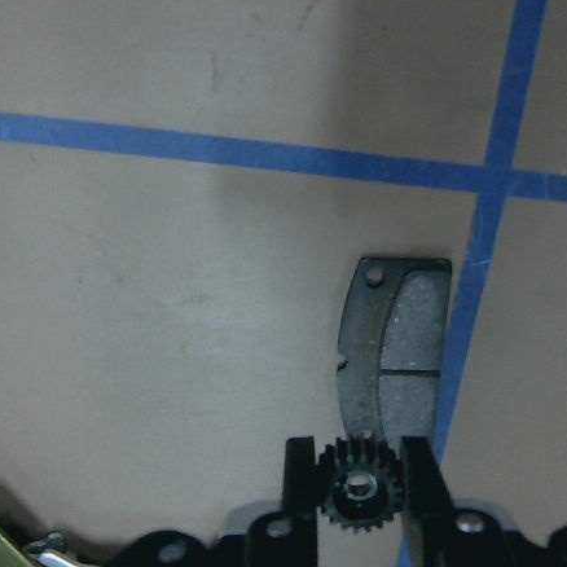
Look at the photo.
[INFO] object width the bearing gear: 1.7 centimetres.
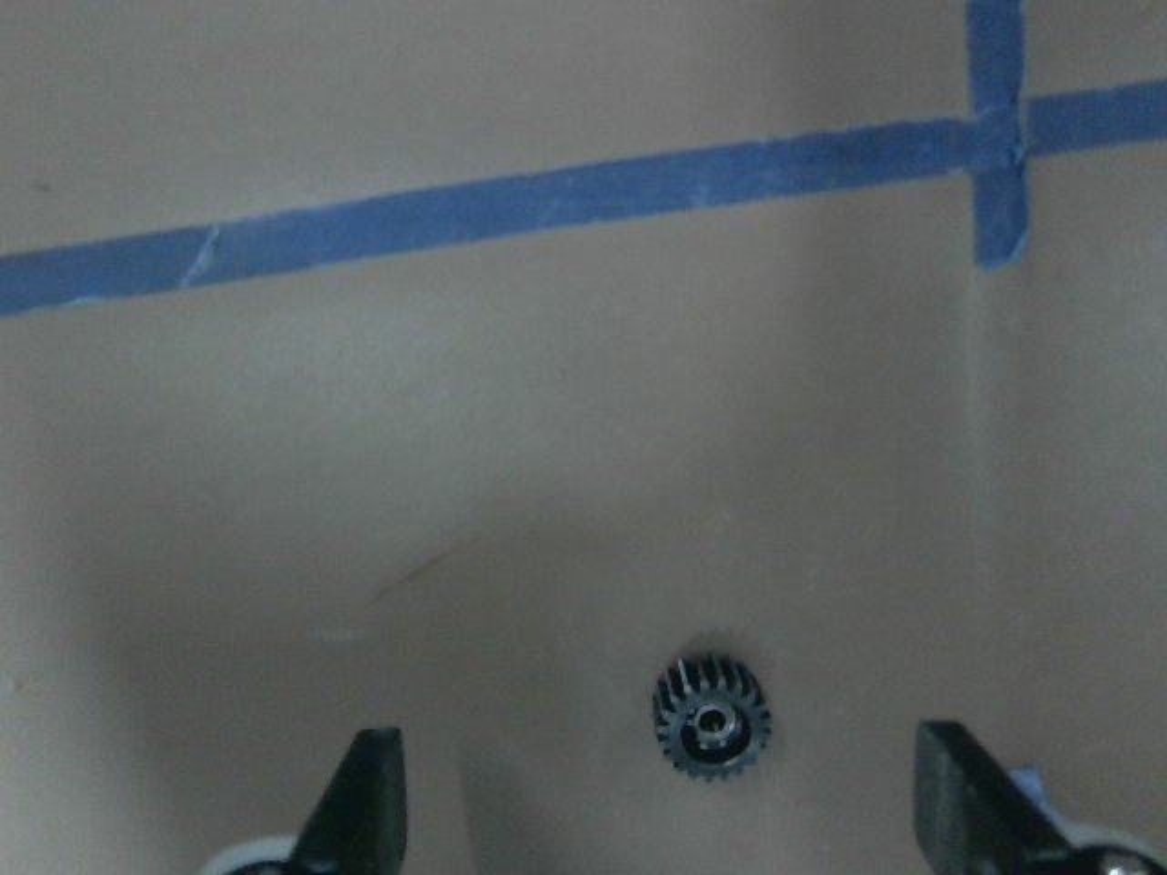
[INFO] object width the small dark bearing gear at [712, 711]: 2.2 centimetres.
